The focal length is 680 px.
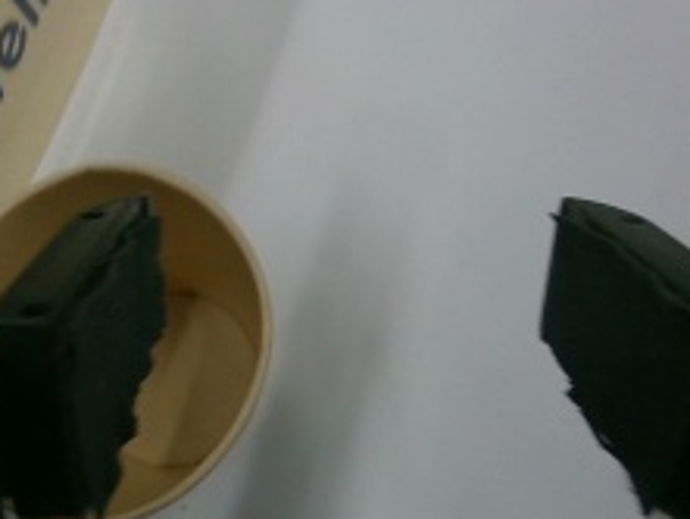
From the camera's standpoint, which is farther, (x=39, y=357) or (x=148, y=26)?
(x=148, y=26)

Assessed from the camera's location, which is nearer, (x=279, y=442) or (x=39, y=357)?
(x=39, y=357)

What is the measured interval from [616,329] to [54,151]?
20.7cm

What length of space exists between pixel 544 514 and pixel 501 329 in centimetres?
5.5

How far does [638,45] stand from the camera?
9.99 inches

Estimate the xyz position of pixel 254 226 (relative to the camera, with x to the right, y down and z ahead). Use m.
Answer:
(-0.031, -0.011, 0.230)

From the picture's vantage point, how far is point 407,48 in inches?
9.86

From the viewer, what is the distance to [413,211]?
0.764 ft

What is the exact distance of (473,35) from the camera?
253 millimetres

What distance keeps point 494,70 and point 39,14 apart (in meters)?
0.16

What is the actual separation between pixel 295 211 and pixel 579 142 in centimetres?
10.2

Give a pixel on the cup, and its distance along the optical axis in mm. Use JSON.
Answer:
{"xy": [207, 329], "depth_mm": 218}

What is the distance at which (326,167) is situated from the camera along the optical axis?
9.32 inches

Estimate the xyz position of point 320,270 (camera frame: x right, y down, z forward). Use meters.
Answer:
(-0.009, 0.003, 0.226)

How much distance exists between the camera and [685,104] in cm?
24.7

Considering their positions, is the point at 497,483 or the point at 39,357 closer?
the point at 39,357

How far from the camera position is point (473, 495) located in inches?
8.22

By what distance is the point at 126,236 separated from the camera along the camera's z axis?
9.0 centimetres
